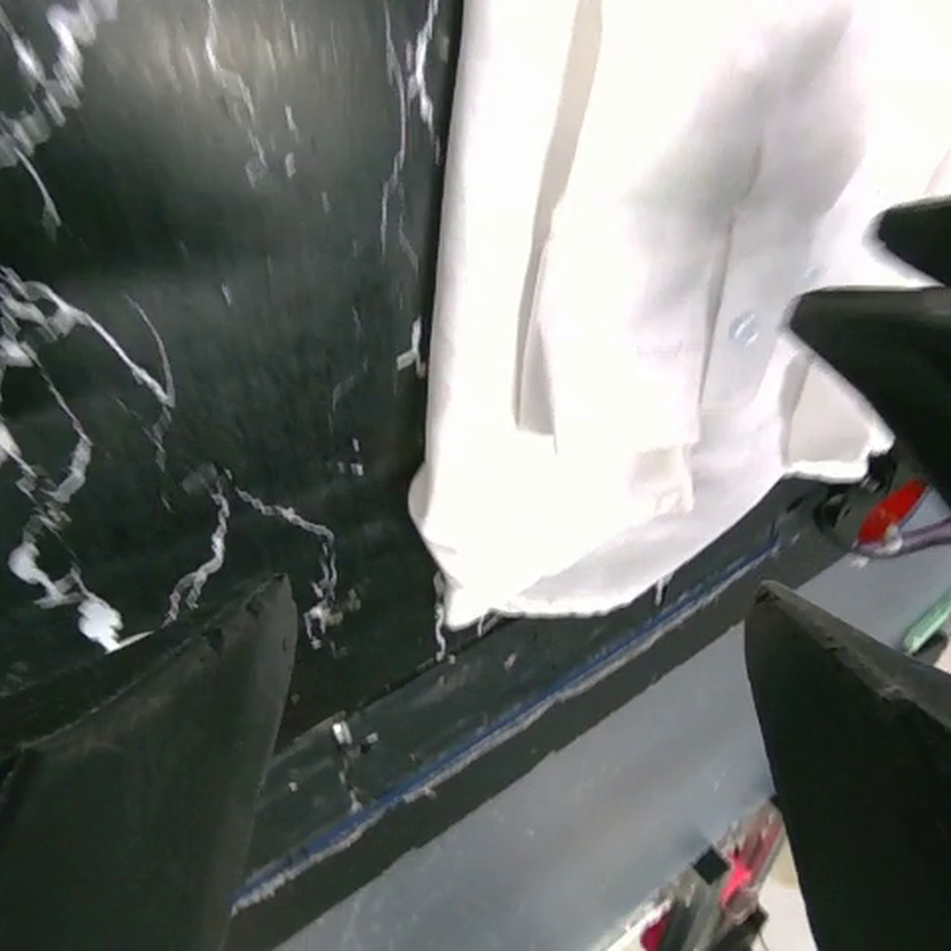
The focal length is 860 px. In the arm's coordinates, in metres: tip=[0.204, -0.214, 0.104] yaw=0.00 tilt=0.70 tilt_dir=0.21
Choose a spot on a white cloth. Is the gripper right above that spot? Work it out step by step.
White cloth: at (694, 137)
Going straight down, the gripper lands at: (285, 367)
Gap right in the picture ~ 0.116 m
Gap up in the picture ~ 0.030 m
Picture right, in the arm's axes = (cos(yaw), sin(yaw)) = (cos(0.00), sin(0.00)) = (1.000, 0.000)
Picture up, in the arm's axes = (-sin(yaw), cos(yaw)) = (0.000, 1.000)
Move = gap right * picture right + gap up * picture up = 0.116 * (1.000, 0.000) + 0.030 * (0.000, 1.000) = (0.116, 0.030) m
Target = tip + move = (0.204, -0.214) + (0.116, 0.030) = (0.320, -0.184) m
Distance to move = sqrt(0.116**2 + 0.030**2) = 0.120 m
Lined up (within 0.02 m)? 0.120 >= 0.02, so no
